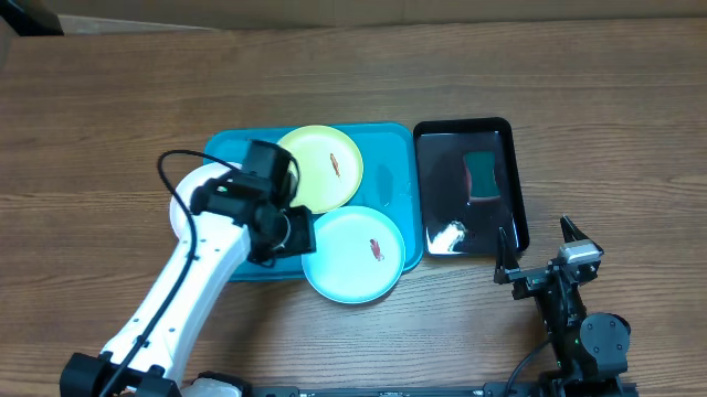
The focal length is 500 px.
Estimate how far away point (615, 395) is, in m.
0.625
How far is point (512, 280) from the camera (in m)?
0.705
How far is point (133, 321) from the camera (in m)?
0.445
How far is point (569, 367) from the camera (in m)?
0.659
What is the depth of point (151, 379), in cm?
40.6
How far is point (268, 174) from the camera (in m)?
0.623
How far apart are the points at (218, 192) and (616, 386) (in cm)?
54.5
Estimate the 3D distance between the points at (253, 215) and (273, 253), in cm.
17.7
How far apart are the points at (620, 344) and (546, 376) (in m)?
0.153
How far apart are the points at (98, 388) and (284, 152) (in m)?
0.336
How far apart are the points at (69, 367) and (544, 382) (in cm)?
59.8
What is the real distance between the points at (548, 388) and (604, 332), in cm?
15.4
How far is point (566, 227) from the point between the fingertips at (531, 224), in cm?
5.0
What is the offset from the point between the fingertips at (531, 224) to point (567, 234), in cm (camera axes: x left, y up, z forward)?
-5.2, -1.5, -0.2
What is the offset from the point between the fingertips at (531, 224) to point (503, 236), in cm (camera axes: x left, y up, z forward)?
4.8, -1.7, -1.9
